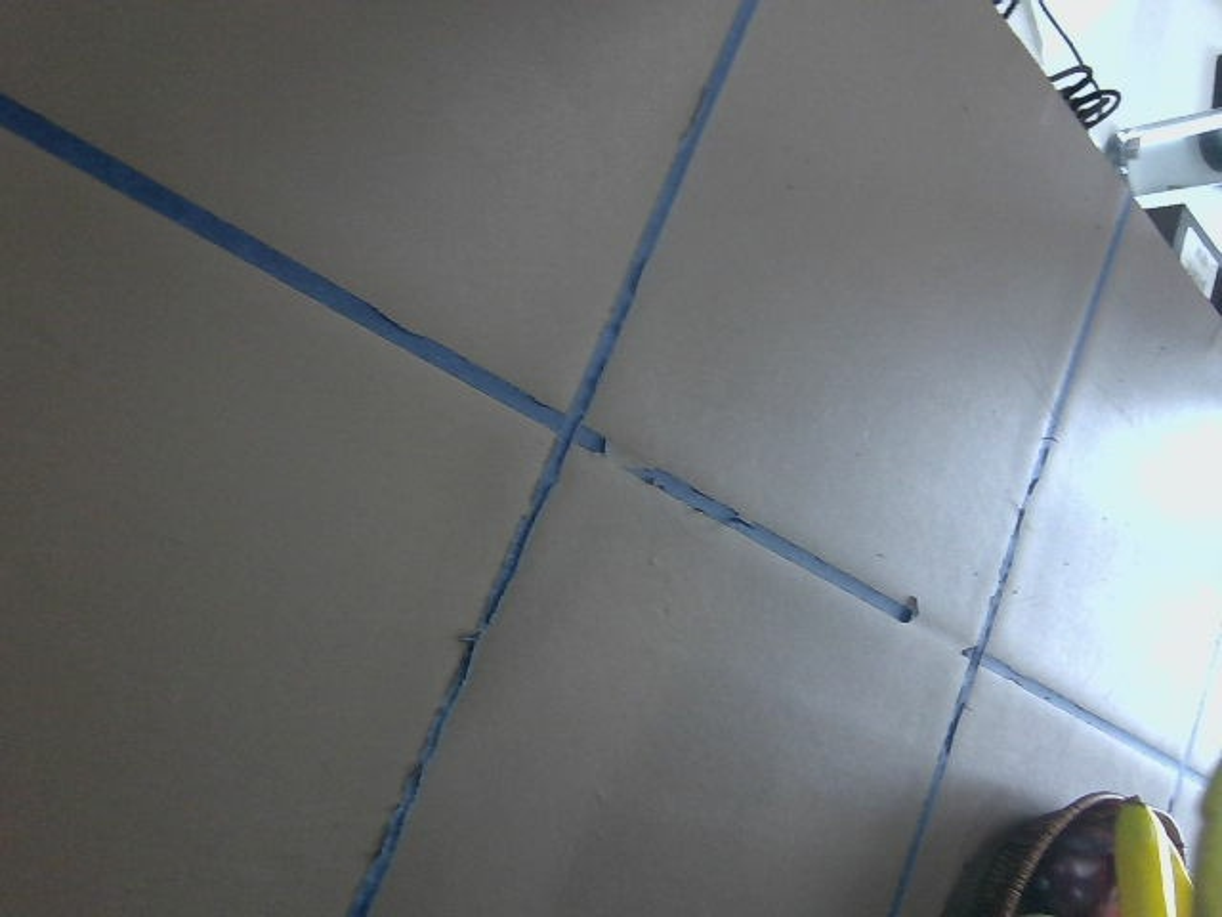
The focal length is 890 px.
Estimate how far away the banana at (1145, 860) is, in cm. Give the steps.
Real size ≈ 3.8 cm
Edges: (1118, 868), (1169, 854)
Size in the image = sqrt((1169 - 1118)^2 + (868 - 854)^2) = 53 px
Distance from the camera = focal length * real size / size in the image = 890 * 3.8 / 53 = 63.8 cm
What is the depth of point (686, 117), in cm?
46.3
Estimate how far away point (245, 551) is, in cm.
35.4
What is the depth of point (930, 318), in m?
0.59
